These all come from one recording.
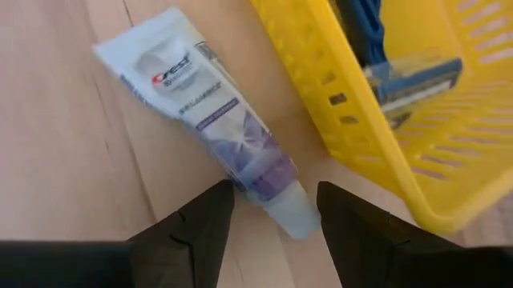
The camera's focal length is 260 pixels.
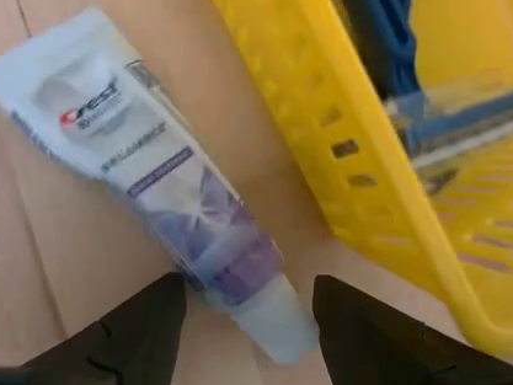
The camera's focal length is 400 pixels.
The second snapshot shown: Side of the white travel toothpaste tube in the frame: left.
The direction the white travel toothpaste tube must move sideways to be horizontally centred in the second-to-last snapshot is right.
